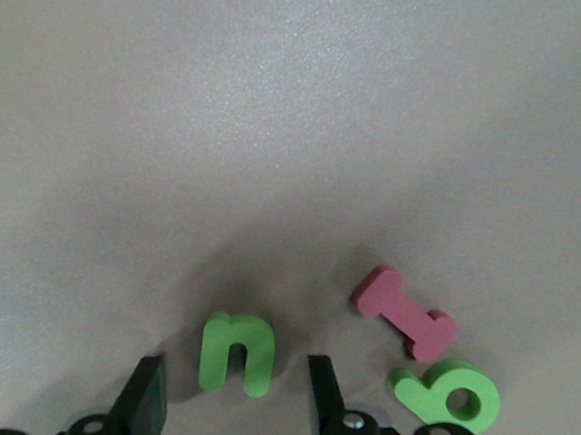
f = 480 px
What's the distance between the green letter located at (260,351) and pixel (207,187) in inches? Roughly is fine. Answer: 2
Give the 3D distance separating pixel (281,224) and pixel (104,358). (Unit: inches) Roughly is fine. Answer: 3
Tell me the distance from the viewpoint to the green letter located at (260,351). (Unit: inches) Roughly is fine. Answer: 6
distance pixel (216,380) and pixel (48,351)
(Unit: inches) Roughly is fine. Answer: 2
